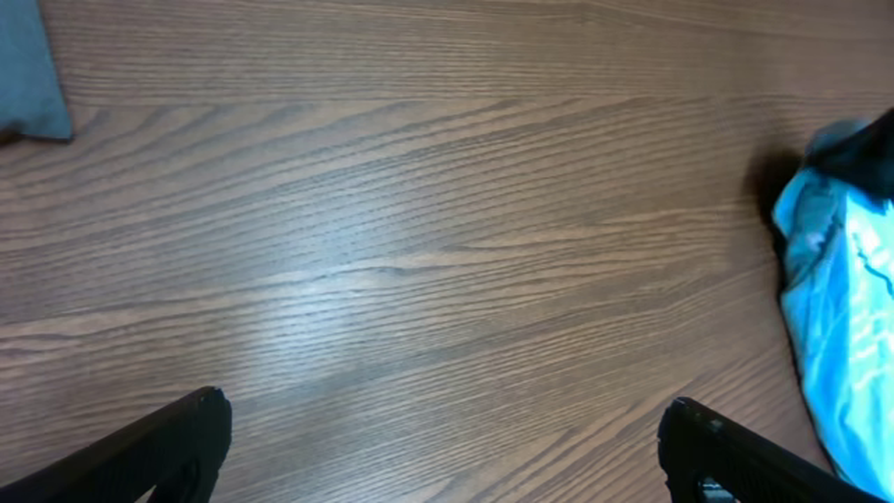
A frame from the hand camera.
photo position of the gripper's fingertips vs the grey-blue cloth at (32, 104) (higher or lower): lower
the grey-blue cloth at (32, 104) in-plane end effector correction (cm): left 21.9, then up 3.8
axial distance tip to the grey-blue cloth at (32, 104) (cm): 17.6
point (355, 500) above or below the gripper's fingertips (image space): below
